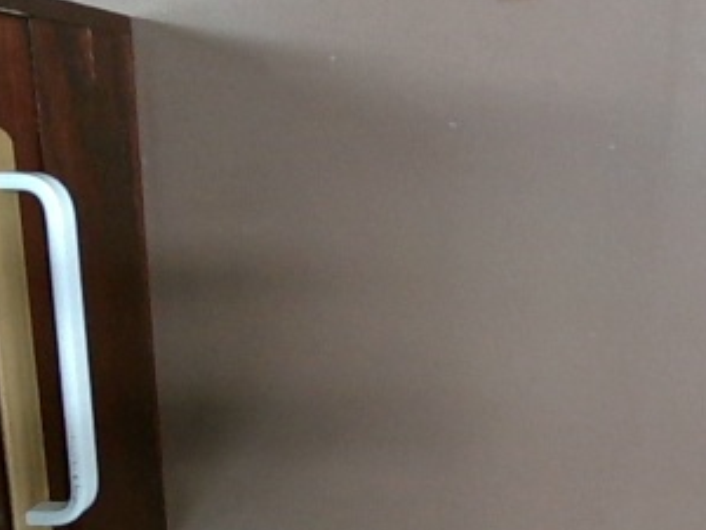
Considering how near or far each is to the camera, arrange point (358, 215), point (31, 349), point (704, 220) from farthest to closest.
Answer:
point (358, 215)
point (704, 220)
point (31, 349)

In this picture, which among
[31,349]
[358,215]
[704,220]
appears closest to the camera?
[31,349]

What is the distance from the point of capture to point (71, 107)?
505mm

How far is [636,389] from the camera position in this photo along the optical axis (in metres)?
0.551

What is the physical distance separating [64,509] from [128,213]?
0.185m

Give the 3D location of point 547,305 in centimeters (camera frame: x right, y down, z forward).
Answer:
(12.0, 2.5, 55.2)

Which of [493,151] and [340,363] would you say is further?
[340,363]

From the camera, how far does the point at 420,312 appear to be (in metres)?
0.568

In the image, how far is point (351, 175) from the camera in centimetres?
56.0

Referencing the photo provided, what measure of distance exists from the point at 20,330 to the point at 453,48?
27.7 cm

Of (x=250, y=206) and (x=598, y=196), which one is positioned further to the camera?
(x=250, y=206)

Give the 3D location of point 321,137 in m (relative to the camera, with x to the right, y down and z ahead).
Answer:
(-0.017, -0.076, 0.560)

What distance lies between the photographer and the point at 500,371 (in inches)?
22.26

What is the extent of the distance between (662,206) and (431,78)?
156 mm

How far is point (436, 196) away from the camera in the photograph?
55.2cm

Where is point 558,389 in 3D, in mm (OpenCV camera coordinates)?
(129, 78, 560)

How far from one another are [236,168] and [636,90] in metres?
0.244

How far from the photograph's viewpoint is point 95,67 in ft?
1.727

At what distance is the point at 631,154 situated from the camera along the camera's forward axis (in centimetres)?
52.5

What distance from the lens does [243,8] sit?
21.81 inches

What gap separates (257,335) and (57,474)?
15.5 centimetres

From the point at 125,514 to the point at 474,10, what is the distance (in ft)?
1.195
